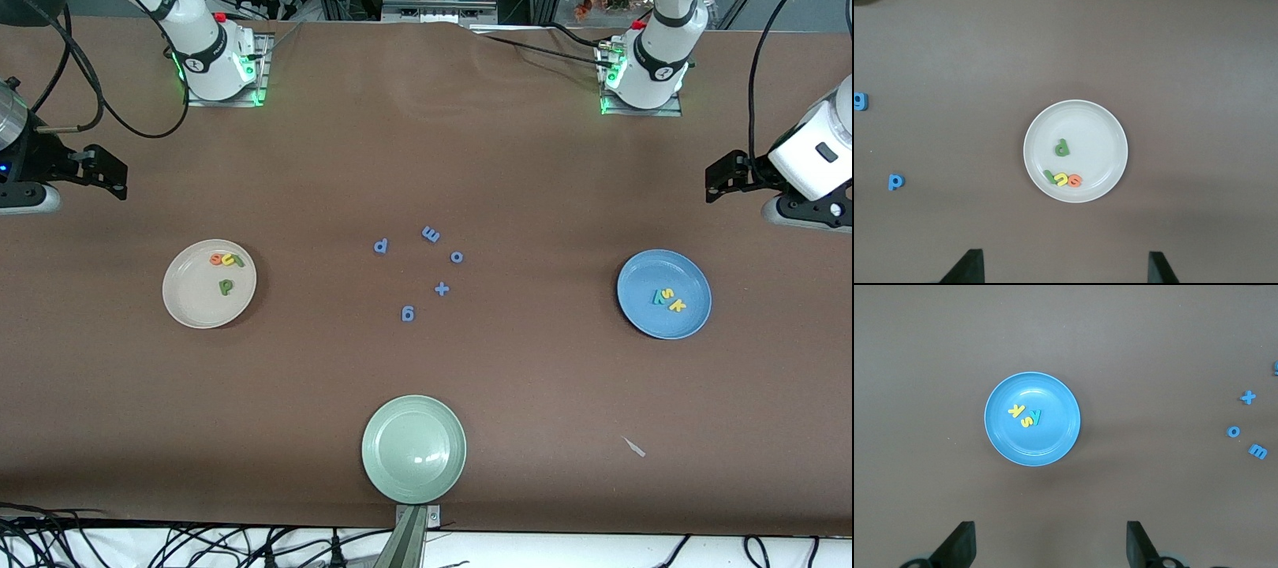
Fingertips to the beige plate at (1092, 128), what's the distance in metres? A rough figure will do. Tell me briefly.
The straight-line distance between the gripper tips and the beige plate at (1092, 128) is 0.40 metres.
